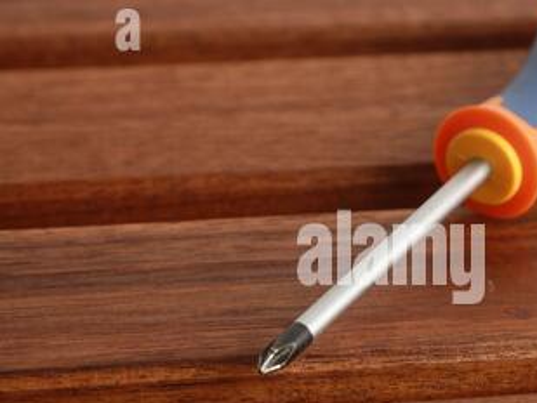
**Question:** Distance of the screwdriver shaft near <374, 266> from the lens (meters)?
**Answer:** The depth is 0.454 meters.

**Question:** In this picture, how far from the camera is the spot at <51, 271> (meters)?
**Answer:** Approximately 0.471 meters.

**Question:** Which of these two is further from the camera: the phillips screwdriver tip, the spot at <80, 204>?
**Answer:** The spot at <80, 204> sits farther back.

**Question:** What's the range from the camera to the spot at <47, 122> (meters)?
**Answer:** The camera is 0.536 meters from the spot at <47, 122>.

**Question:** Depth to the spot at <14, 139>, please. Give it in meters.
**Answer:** 0.527 meters from the camera.

